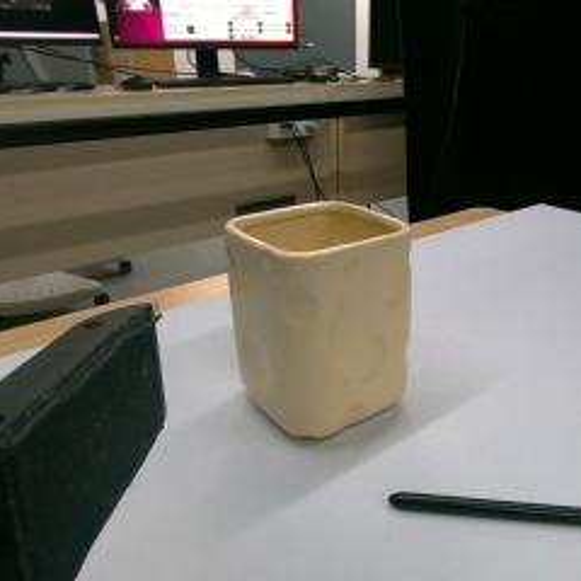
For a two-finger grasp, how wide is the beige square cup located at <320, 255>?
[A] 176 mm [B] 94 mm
B
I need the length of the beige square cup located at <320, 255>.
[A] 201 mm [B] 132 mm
B
